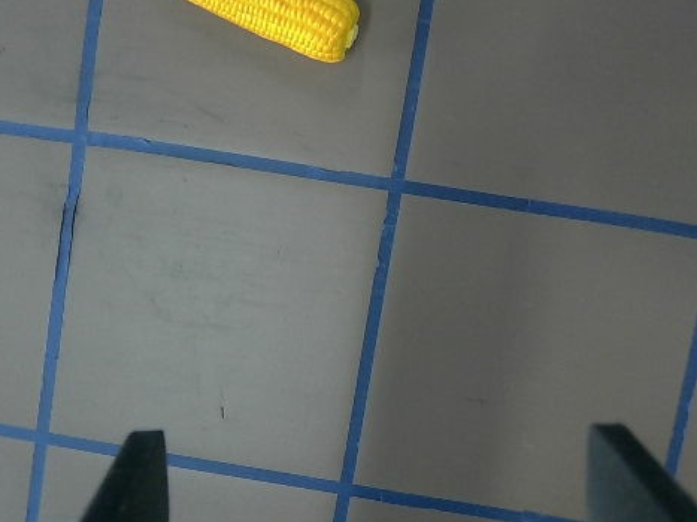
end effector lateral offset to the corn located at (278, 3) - 38 mm to the left
